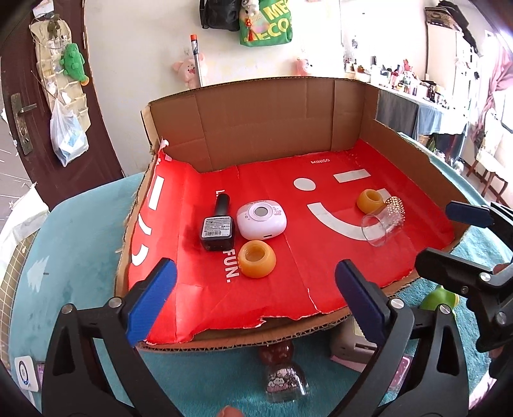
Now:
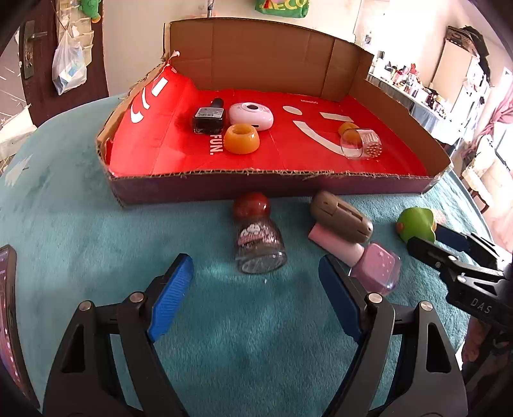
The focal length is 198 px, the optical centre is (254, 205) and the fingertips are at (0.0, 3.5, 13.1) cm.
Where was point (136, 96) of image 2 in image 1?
[134, 229]
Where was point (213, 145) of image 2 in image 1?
[228, 267]
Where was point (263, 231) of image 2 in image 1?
[287, 382]
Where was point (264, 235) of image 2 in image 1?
[288, 385]
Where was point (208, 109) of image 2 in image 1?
[214, 222]
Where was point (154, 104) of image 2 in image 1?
[155, 222]
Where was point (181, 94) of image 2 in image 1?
[182, 193]
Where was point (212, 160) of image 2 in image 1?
[231, 291]
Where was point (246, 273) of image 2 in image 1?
[276, 402]
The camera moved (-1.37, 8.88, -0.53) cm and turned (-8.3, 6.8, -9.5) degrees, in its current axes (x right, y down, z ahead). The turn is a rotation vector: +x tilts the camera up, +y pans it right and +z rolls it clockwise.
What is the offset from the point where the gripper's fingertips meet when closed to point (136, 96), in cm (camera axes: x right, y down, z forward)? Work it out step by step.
Same point in image 1: (134, 229)
Lens distortion: too large to triangulate
Estimated depth ≈ 14.1 cm
Right of the camera ≈ -11.1 cm
Down from the camera ≈ -10.2 cm
From the fingertips = (right, down, depth) − fingertips = (-11.1, -10.2, 14.1) − (0.0, 3.5, 13.1) = (-11.1, -13.7, 1.0) cm
Between the fingers? no
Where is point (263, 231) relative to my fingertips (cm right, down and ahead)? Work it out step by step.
Same point in image 1: (287, 382)
Lens distortion: too large to triangulate
Estimated depth ≈ 11.3 cm
Right of the camera = (x − centre x) × depth / focal length = (263 − 254) × 11.3 / 198 = 0.5 cm
Down from the camera = (y − centre y) × depth / focal length = (231 − 205) × 11.3 / 198 = 1.5 cm
From the fingertips = (right, down, depth) − fingertips = (0.5, 1.5, 11.3) − (0.0, 3.5, 13.1) = (0.5, -2.0, -1.8) cm
Between the fingers? no
